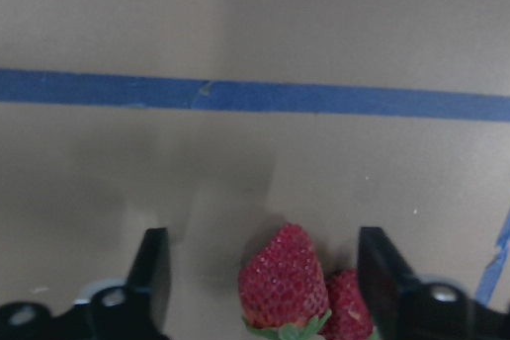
How far left/right must the TCP travel to sit in line with the strawberry at pixel (284, 296)?
right: 0.6 cm
Up or down, in the image from the gripper's camera, to point the fingers at the strawberry at pixel (284, 296)?
[1] down
[2] up
1
